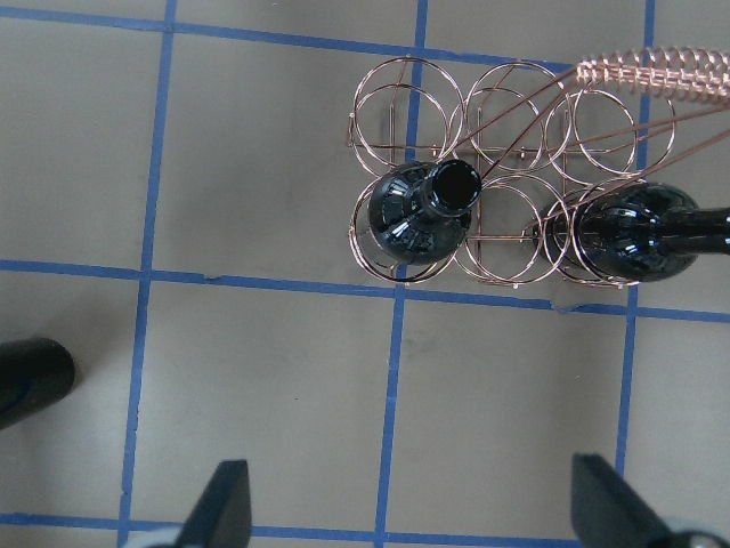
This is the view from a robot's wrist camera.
Q1. Where along the depth axis is pixel (712, 506), counting from the camera? Answer in centimetres. A rough figure will do.
A1. 54 centimetres.

Q2. Which of pixel (305, 256) and pixel (682, 244) is the camera farther from?
A2. Pixel (305, 256).

Q3. closer to camera: pixel (581, 249) or pixel (137, 34)?
A3. Pixel (581, 249).

